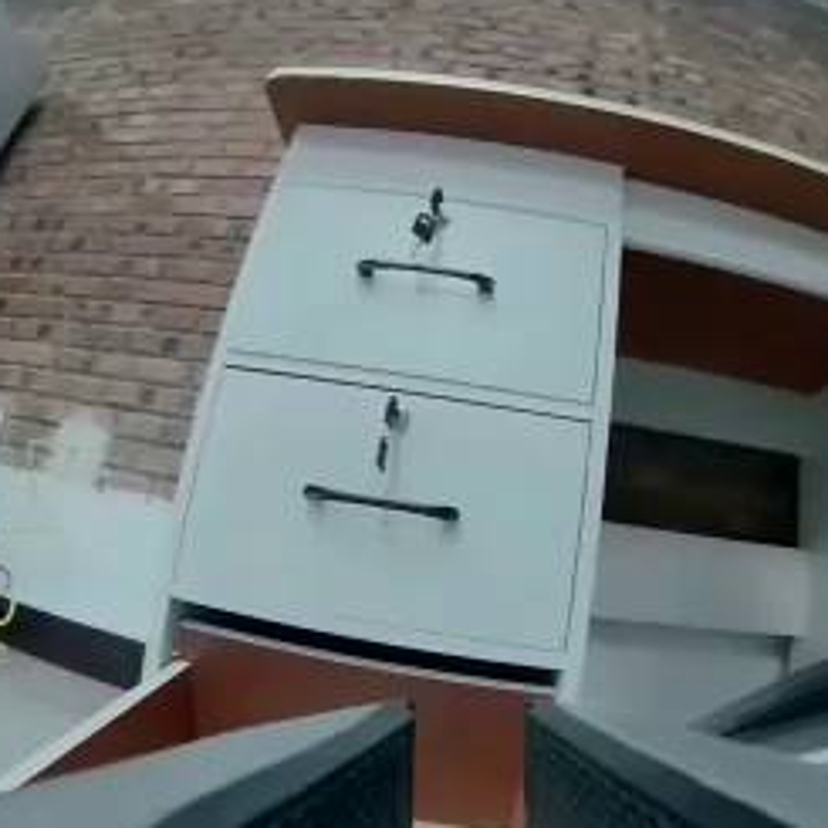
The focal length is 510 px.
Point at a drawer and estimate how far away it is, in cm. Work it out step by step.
Position in the image: (282, 552)
Edge pixels: (193, 481), (577, 545)
Size in the image = √((577 − 193)² + (545 − 481)²) = 389 px
True size ≈ 29.9 cm
Depth = focal length × true size / size in the image = 510 × 29.9 / 389 = 39.2 cm
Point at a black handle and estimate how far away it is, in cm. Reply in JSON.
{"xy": [434, 512], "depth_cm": 35.9}
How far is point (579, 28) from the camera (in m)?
1.236
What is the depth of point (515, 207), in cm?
43.5
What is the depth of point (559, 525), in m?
0.374
